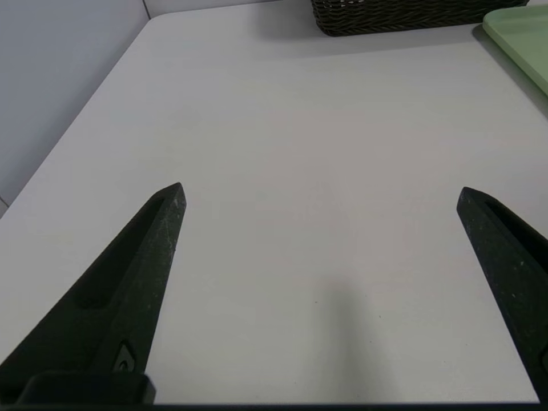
The spot at (171, 298) has a depth from the camera of 0.206m.
Of the spot at (354, 64) and the spot at (391, 383), the lower depth value goes to the spot at (391, 383).
Along the camera's viewing axis, the spot at (452, 43) is 0.381m out.
